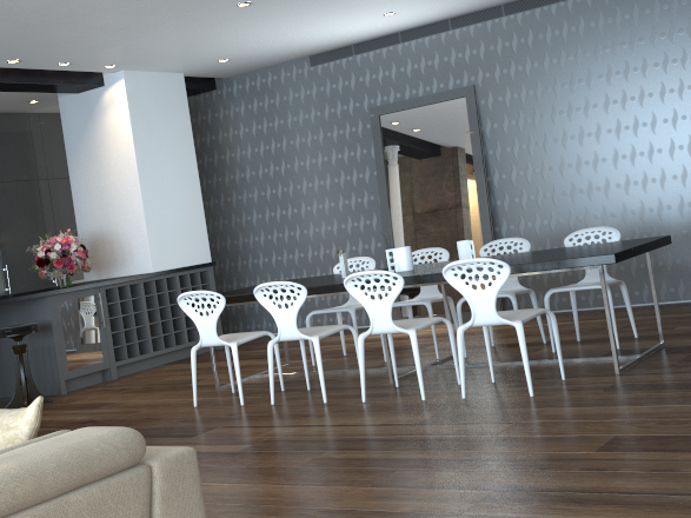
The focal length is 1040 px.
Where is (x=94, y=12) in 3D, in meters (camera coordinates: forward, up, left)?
(7.66, 1.85, 1.89)

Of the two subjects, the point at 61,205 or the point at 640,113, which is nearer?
the point at 640,113

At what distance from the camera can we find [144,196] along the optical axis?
10379mm

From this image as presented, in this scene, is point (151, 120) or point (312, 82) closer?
point (151, 120)

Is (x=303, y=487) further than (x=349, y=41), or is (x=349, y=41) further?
(x=349, y=41)

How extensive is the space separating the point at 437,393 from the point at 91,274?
17.4ft

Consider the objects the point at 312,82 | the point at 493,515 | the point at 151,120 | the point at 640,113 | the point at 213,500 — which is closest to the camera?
the point at 493,515

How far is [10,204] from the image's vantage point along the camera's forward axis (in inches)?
462

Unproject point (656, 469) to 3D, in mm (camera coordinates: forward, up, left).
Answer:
(4306, -831, -1231)

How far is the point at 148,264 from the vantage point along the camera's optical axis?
409 inches

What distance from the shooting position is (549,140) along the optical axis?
995 centimetres

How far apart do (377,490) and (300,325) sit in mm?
7184

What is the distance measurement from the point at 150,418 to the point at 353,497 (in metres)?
3.14

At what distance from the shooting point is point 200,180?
12.3 metres

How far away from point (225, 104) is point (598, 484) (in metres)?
8.51

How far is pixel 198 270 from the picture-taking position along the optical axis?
36.2 feet

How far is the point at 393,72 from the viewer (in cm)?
1074

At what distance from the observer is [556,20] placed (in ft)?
32.1

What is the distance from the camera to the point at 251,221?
11.9m

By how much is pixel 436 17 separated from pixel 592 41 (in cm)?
153

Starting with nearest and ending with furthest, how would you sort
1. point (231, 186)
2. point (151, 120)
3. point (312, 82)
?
point (151, 120), point (312, 82), point (231, 186)

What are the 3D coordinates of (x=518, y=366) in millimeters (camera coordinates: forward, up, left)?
(7280, -729, -1174)

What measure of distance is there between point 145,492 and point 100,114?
26.9ft
